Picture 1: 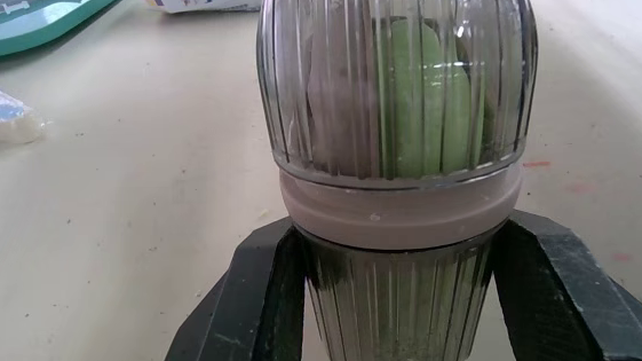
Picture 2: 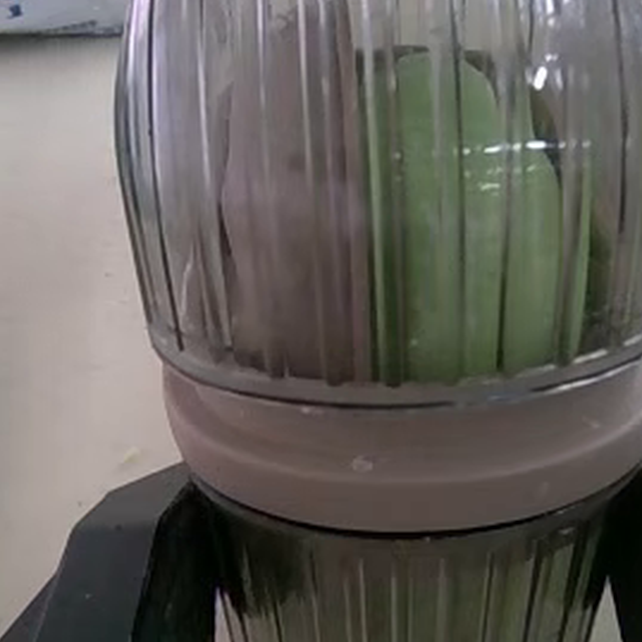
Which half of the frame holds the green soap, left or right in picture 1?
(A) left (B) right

(B)

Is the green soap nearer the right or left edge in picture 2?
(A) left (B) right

(B)

